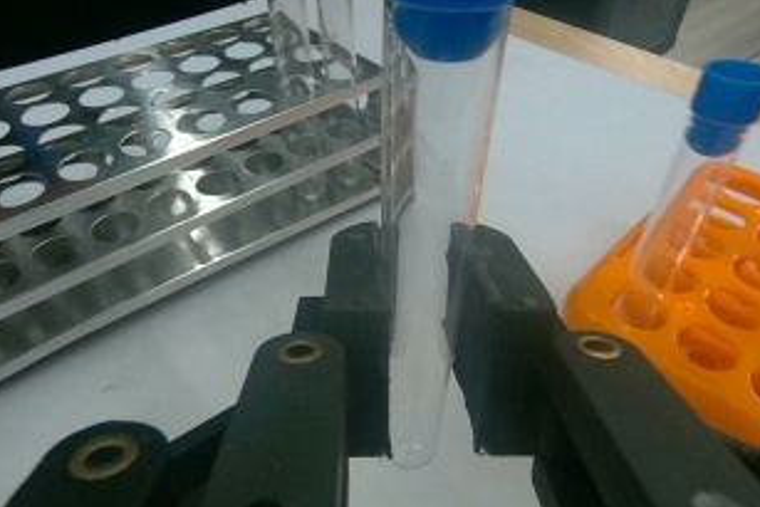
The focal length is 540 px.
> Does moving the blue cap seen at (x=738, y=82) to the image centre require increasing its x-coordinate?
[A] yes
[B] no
[B]
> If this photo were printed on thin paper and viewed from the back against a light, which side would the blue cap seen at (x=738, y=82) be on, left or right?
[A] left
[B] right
[A]
